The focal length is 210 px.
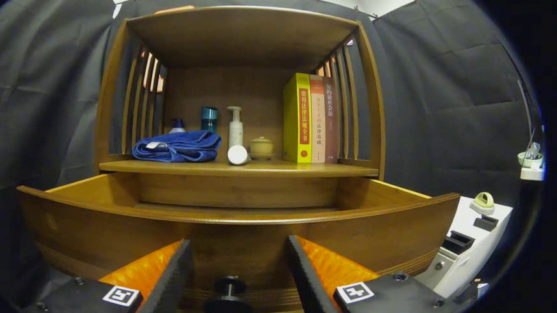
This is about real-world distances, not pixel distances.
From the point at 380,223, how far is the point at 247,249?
12.4 cm

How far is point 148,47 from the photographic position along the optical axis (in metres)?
0.444

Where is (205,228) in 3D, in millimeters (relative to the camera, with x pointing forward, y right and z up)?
(142, -53, -62)

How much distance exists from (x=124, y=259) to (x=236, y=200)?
1.203ft

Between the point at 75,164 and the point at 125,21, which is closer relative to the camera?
the point at 125,21

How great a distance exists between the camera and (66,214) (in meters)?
0.115

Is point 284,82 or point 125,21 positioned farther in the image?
point 284,82

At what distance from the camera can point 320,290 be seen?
80mm

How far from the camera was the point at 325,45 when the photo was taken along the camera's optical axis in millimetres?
508

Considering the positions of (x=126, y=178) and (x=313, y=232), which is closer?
(x=313, y=232)

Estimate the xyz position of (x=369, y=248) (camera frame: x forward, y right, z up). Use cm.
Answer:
(17.2, 9.3, -10.0)

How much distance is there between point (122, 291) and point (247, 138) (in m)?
0.674

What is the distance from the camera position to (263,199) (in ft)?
1.656

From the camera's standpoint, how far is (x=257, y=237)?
0.149 m

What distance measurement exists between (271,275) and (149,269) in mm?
102

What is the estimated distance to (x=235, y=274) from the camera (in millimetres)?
145

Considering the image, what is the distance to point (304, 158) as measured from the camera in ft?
1.845

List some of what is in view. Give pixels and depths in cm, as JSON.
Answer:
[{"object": "curved brown wooden drawer", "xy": [235, 229], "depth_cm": 14.6}]
